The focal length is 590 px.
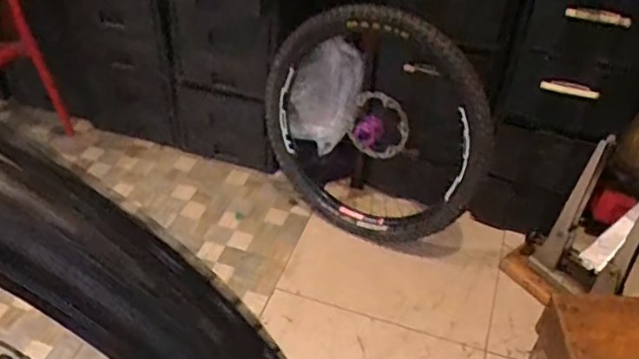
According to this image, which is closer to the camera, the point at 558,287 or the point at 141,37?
the point at 558,287

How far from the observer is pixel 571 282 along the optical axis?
5.395ft

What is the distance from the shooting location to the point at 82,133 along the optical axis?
2166mm

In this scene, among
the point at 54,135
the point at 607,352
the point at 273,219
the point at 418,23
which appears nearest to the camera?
the point at 607,352

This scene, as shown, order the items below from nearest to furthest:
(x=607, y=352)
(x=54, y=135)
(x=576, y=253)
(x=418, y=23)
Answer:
1. (x=607, y=352)
2. (x=418, y=23)
3. (x=576, y=253)
4. (x=54, y=135)

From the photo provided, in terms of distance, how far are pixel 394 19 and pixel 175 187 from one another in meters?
0.94

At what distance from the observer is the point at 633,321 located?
111.2 cm

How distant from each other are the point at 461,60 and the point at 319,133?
1.689 feet

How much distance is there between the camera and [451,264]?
68.27 inches

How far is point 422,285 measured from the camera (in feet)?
5.45

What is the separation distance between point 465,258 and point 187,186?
932 mm

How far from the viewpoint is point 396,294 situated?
163.6 centimetres

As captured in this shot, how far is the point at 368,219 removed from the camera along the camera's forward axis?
179.0 centimetres

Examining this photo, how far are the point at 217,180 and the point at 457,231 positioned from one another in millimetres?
814

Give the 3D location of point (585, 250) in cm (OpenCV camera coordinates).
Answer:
(72.0, 19.2, 161.0)

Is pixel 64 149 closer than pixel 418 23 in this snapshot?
No

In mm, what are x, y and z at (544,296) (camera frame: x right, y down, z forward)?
(626, 324, 1652)

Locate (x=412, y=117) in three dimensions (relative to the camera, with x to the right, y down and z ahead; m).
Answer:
(0.261, -0.174, 1.666)

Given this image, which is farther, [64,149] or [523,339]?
[64,149]

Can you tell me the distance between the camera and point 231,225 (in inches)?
74.09

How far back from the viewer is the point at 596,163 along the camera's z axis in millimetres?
1409

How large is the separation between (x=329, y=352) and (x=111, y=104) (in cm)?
121.6

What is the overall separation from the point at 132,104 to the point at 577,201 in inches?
58.55
